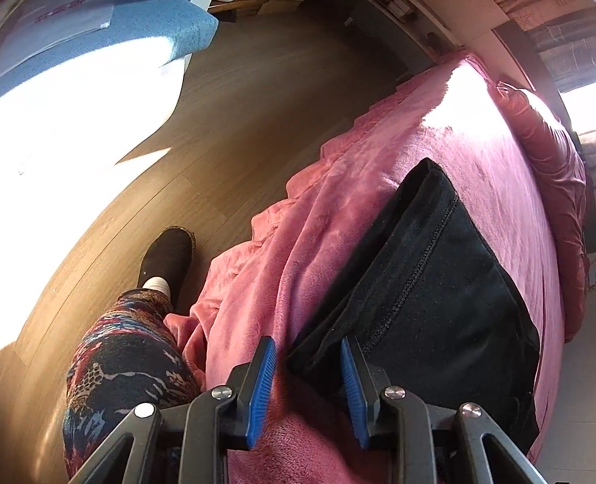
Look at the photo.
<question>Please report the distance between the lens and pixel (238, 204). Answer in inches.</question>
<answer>25in</answer>
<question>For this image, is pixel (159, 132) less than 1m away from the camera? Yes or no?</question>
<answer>yes</answer>
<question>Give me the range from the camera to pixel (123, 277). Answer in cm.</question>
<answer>48cm</answer>
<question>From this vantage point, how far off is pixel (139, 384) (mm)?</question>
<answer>104mm</answer>
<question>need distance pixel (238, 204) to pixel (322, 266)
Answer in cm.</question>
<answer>51cm</answer>
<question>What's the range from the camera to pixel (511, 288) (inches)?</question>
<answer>9in</answer>
